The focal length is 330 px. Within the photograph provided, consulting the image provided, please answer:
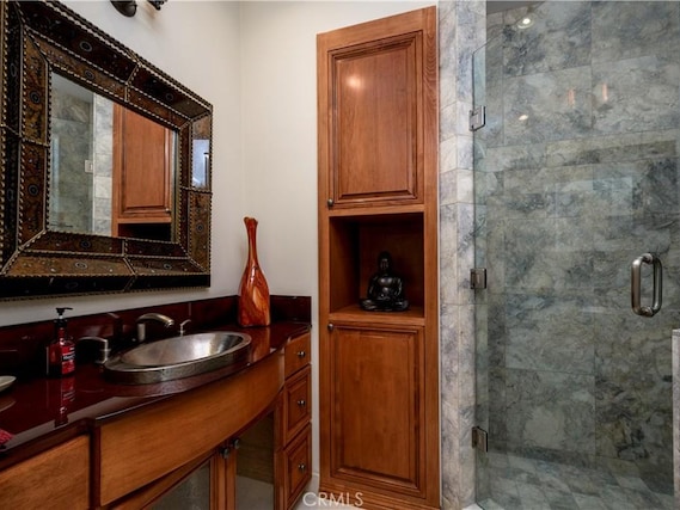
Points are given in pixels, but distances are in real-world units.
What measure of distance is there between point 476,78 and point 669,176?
953 mm

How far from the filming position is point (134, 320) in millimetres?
1191

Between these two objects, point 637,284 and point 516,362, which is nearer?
point 637,284

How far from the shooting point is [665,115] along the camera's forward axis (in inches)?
59.1

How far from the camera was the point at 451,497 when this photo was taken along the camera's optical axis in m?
1.44

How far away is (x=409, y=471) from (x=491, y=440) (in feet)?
1.40

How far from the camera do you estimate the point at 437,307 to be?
1481mm

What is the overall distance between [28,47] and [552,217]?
2235 millimetres

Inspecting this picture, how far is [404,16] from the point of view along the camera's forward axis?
1.51 metres

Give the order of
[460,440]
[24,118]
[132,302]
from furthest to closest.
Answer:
1. [460,440]
2. [132,302]
3. [24,118]

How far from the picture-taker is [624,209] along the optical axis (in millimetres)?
1637

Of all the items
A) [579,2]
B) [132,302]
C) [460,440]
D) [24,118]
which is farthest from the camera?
[579,2]

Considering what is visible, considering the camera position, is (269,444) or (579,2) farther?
(579,2)

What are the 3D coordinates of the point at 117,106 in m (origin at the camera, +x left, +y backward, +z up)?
(0.81, -1.18, 0.54)

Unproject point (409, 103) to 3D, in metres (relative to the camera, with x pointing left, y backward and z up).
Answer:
(-0.32, -1.51, 0.70)

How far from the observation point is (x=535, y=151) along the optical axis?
5.96 feet

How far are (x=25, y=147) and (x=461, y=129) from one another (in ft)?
5.05

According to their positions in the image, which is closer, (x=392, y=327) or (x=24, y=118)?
(x=24, y=118)

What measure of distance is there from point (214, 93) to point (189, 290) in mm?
984

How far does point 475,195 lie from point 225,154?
125 centimetres

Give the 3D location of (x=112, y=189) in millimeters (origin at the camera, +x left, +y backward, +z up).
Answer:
(818, -1164, 237)

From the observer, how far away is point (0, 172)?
840 mm

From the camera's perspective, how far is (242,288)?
1587 millimetres
